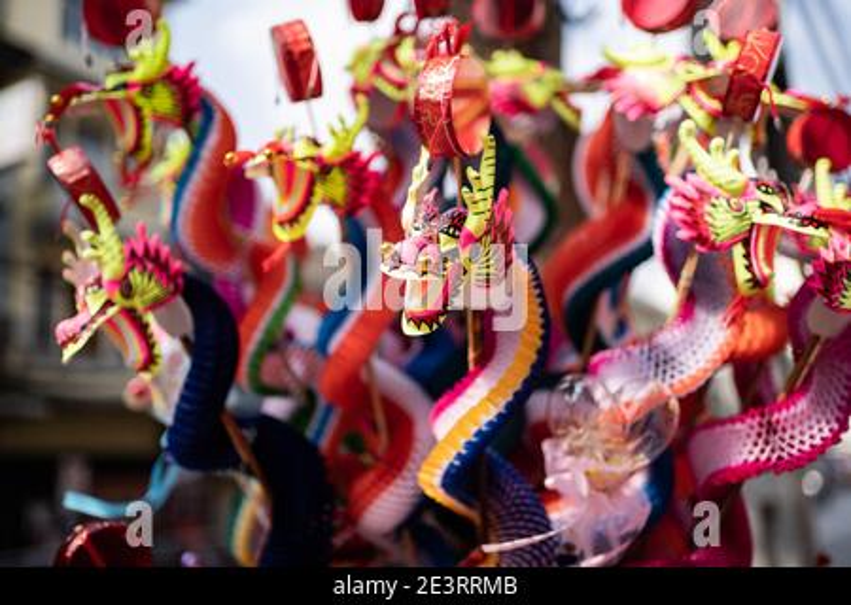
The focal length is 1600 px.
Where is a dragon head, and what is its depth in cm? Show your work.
Location: (449, 244)
Opposite edges: (405, 333), (492, 137)
Span in pixels = √((492 - 405)² + (333 - 137)²) = 214 px
Real span ≈ 9.5 cm
Depth = focal length · real span / span in pixels = 1600 · 9.5 / 214 = 71.0 cm
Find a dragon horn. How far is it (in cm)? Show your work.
Location: (106, 239)
Opposite edges: (89, 193), (120, 278)
Span in pixels = √((120 - 89)² + (278 - 193)²) = 90 px
Real span ≈ 4.6 cm
Depth = focal length · real span / span in pixels = 1600 · 4.6 / 90 = 81.8 cm
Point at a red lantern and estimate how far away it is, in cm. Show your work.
Location: (452, 97)
Opposite edges: (449, 23), (454, 155)
Span in pixels = √((454 - 449)² + (155 - 23)²) = 132 px
Real span ≈ 5.9 cm
Depth = focal length · real span / span in pixels = 1600 · 5.9 / 132 = 71.5 cm
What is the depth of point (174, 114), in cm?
88.4
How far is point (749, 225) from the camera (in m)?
0.753
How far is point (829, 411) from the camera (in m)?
0.782
